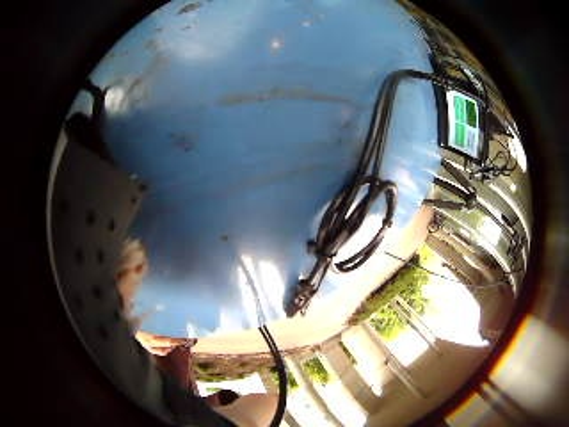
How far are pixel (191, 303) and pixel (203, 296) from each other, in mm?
about 18 millimetres

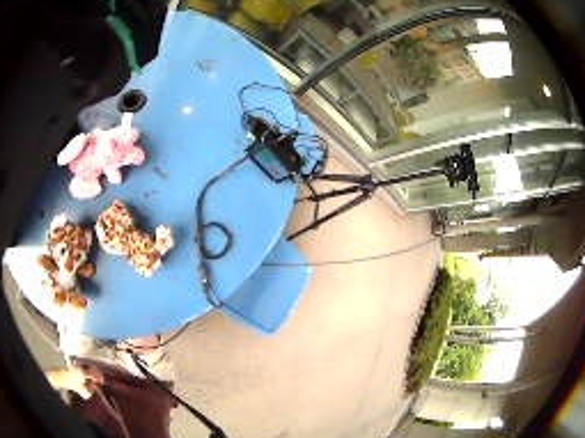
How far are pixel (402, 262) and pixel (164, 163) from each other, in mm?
about 2755 millimetres

